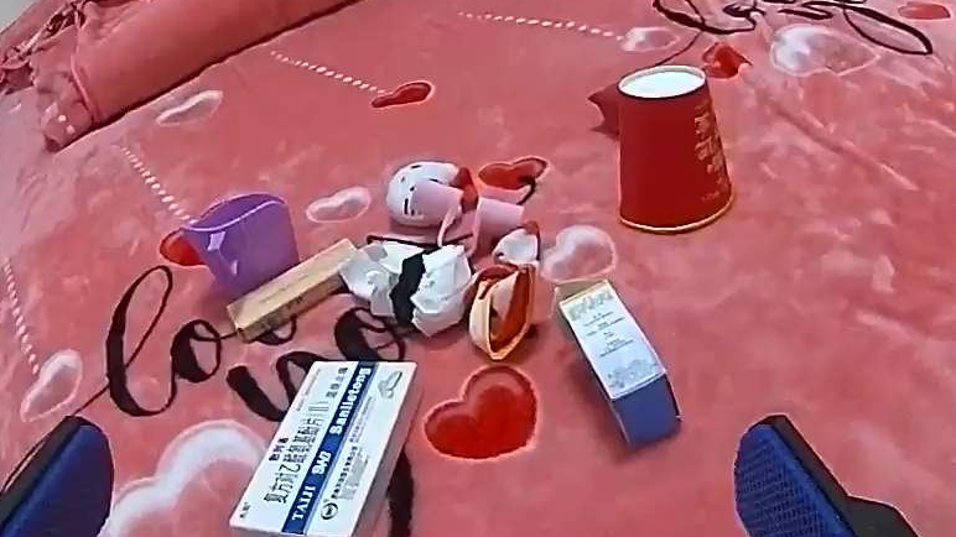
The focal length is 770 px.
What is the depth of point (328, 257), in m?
0.477
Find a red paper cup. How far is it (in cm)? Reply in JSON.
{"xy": [675, 184], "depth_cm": 41.0}
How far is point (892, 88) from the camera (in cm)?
48.7
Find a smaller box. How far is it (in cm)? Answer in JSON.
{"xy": [317, 486], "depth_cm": 31.0}
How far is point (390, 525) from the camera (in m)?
0.305
